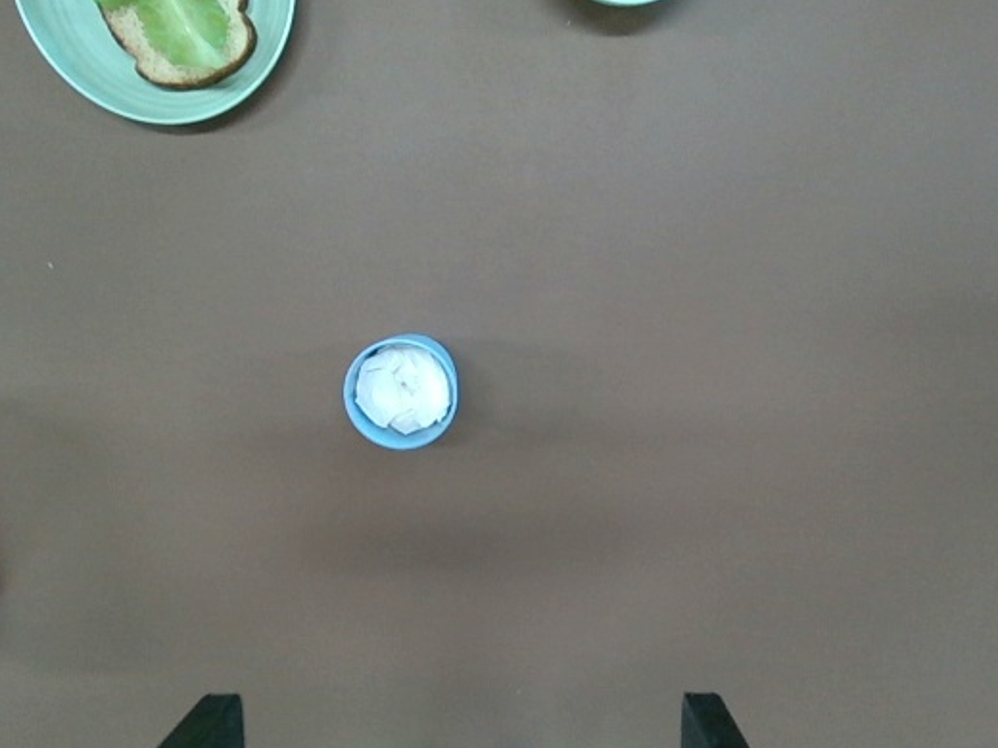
**To line the hand up with the matte light-blue cup at (384, 438), how far left or right, and how far up or down? Answer in a sentence.**
Lining the jaws up with the matte light-blue cup at (384, 438) requires a translation of 8.3 cm left and 2.2 cm up.

**By how much should the gripper move forward to bring its tips level with the matte light-blue cup at (384, 438)? Answer in a sentence.**
The forward distance from the fingertips along the approach axis to the matte light-blue cup at (384, 438) is 37.6 cm.

